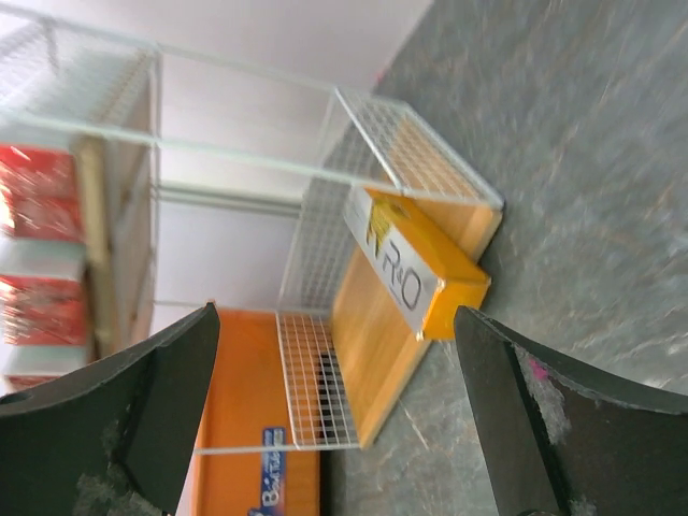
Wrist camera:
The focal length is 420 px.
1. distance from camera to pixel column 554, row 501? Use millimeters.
83 millimeters
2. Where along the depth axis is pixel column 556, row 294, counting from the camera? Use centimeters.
24.2 centimeters
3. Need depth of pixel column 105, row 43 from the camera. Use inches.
13.6 inches
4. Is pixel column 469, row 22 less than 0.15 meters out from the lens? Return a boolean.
false
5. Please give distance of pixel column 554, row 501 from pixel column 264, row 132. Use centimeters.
62.6 centimeters
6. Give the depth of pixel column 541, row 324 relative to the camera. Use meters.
0.250 meters
